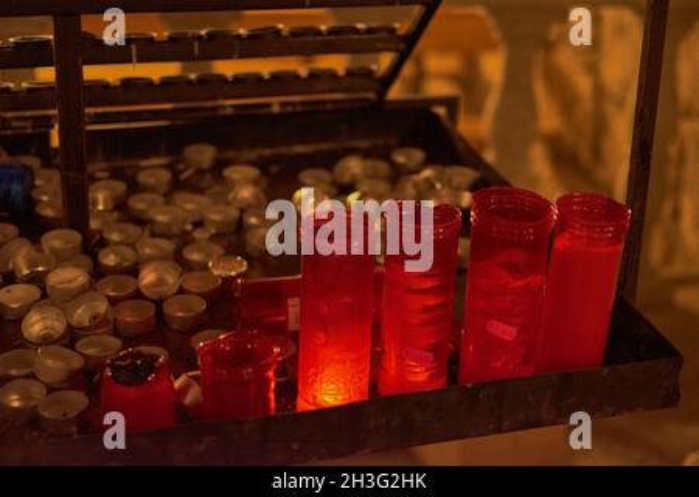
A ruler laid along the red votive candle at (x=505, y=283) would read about 0.17 m.
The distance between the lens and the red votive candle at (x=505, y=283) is 1.34 m.
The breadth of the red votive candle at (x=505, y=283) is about 0.07 m.
